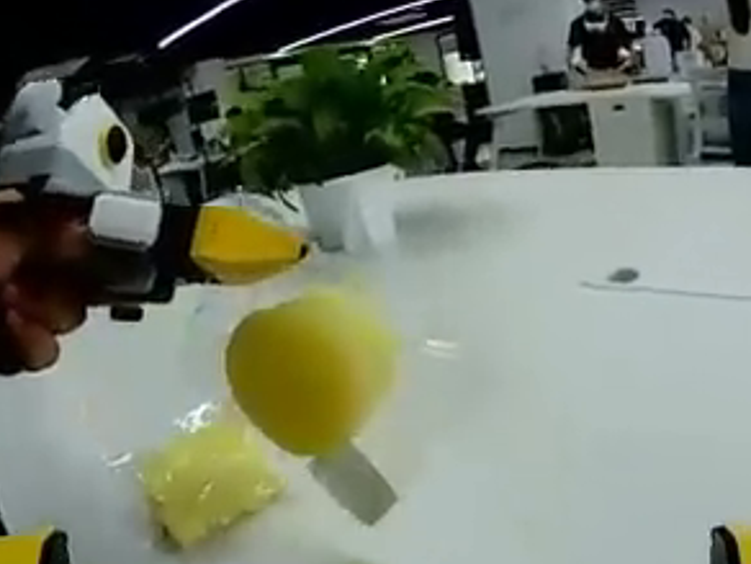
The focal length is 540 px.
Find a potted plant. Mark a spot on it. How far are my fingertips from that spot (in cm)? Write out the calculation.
Where the fingertips would meet: pixel (434, 520), depth ≈ 12.8 cm
Potted plant: pixel (338, 127), depth ≈ 74.6 cm
Forward = object depth - fingertip depth = 74.6 - 12.8 = 61.8 cm
Right of the fingertips ≈ -8.4 cm
Down from the fingertips ≈ -30.0 cm
Straight-line distance = √(forward² + right² + down²) = √(61.8² + (-8.4)² + (-30.0)²) = 69.2 cm
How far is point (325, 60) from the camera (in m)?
0.712
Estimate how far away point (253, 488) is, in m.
0.344
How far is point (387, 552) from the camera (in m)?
0.289
